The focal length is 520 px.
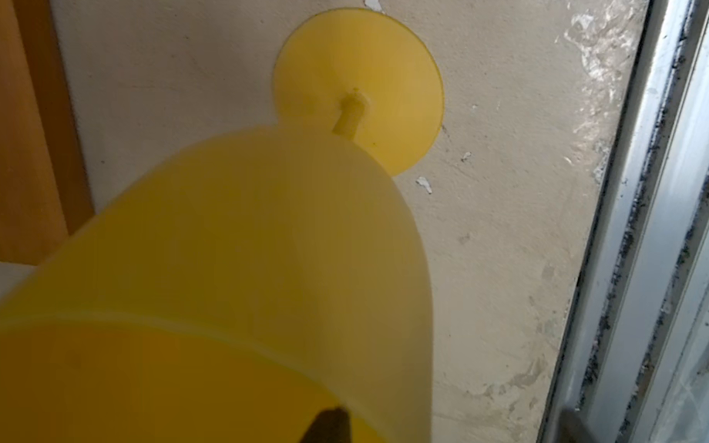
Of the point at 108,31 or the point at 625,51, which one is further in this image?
the point at 108,31

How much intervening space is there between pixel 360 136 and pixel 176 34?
0.086 metres

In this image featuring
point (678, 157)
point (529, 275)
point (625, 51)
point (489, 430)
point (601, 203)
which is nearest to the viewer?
point (625, 51)

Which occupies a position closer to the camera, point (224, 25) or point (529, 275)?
point (224, 25)

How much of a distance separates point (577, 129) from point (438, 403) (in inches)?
7.11

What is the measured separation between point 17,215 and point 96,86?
0.223 ft

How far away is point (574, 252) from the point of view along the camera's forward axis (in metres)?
0.248

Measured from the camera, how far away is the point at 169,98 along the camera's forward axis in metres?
0.244

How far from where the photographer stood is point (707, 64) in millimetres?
189

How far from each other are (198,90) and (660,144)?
0.684 ft

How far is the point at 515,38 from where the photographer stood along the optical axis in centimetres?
19.8

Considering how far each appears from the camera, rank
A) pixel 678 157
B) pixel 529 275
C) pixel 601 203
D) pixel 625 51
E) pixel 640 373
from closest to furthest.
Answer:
pixel 625 51 < pixel 678 157 < pixel 601 203 < pixel 529 275 < pixel 640 373

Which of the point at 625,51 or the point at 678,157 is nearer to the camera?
the point at 625,51

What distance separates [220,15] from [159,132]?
0.207ft

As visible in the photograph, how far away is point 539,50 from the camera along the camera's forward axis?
0.652 ft

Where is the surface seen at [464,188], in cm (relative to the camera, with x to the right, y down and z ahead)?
(5.2, -1.5, 24.0)

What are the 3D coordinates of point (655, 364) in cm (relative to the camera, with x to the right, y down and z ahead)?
(16.9, 7.6, 28.0)

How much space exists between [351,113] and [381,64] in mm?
23

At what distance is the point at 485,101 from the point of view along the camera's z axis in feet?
0.705

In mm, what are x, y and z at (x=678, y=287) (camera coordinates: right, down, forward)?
(167, 33, 250)

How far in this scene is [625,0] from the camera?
181 millimetres

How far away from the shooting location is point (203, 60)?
0.756ft

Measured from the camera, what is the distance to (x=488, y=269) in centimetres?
26.3
